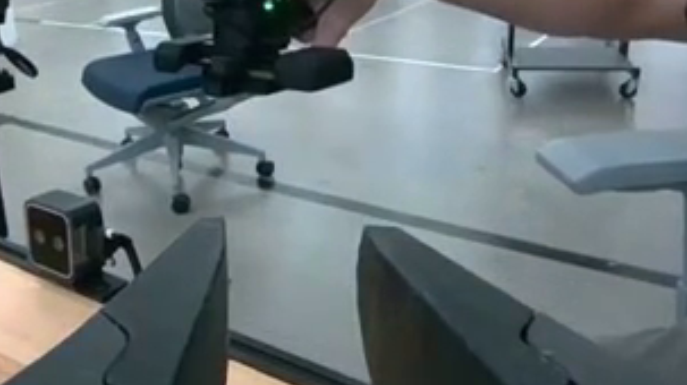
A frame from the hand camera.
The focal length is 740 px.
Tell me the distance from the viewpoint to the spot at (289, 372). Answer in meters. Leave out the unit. 0.397
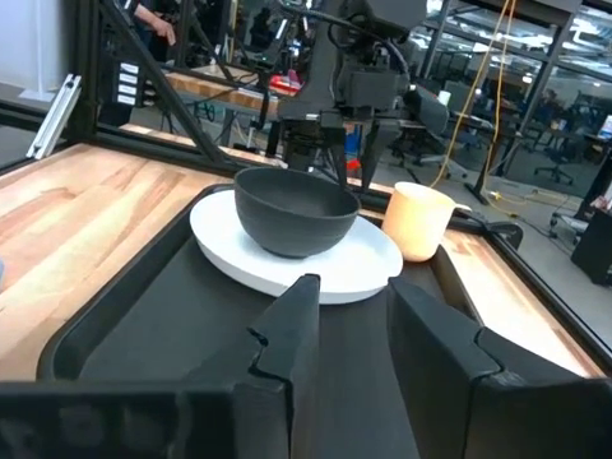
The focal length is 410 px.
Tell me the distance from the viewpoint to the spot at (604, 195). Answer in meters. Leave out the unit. 3.532
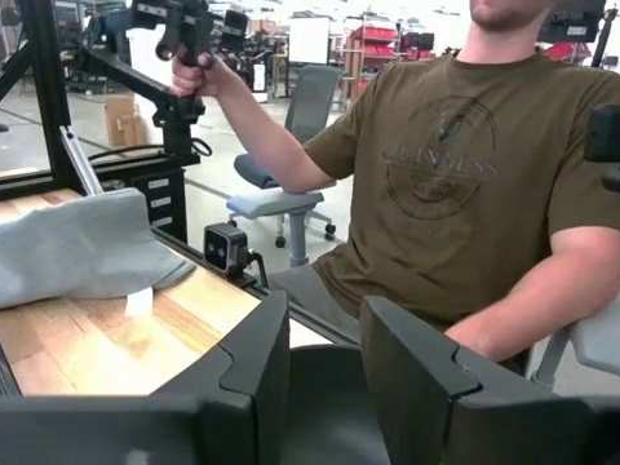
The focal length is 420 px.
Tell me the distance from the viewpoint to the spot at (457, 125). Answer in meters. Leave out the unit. 0.590
